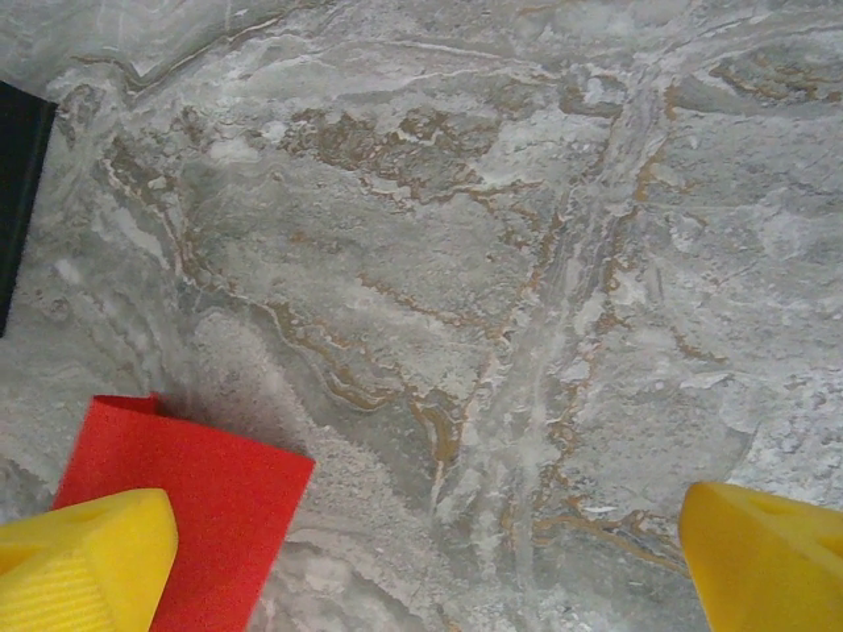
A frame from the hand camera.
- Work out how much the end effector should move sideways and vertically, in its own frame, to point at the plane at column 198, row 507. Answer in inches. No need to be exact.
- 4 inches left / 4 inches down
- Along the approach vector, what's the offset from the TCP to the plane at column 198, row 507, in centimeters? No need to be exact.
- 11 centimeters
